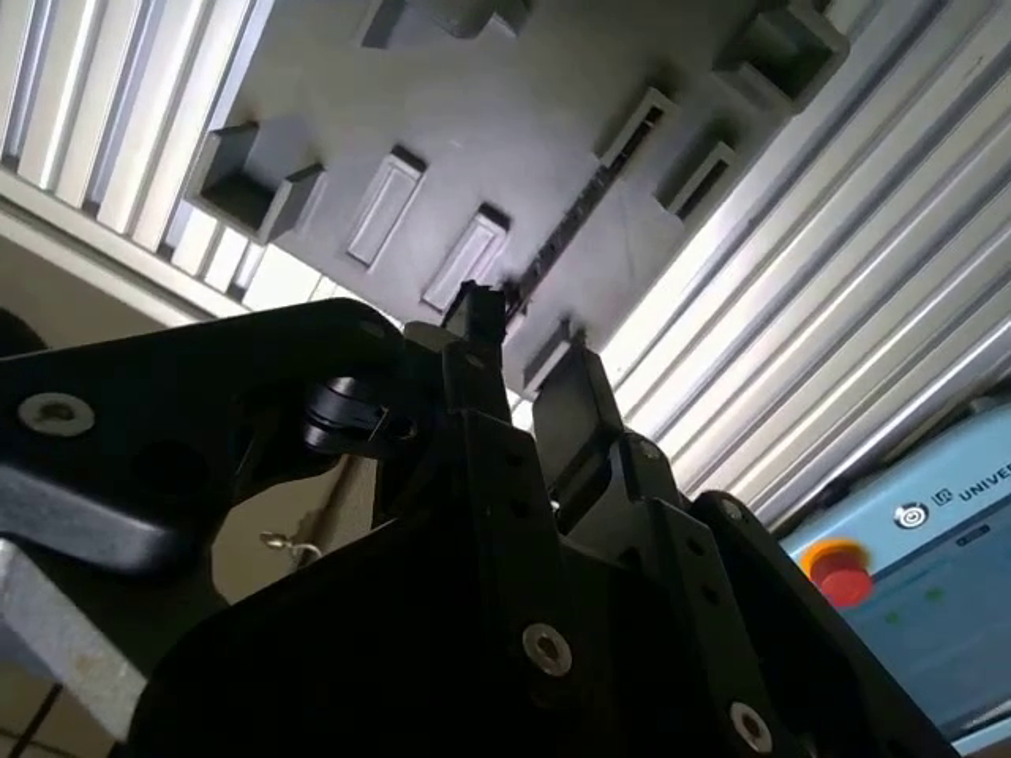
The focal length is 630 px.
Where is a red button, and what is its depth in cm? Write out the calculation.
Pixel: (841, 575)
Endpoints: (830, 553), (855, 604)
Size in the image = √((855 - 830)² + (604 - 553)²) = 57 px
Physical size ≈ 2.9 cm
Depth = focal length · physical size / size in the image = 630 · 2.9 / 57 = 32.1 cm
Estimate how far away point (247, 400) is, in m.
0.082
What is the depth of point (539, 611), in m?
0.067
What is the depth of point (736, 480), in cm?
36.6
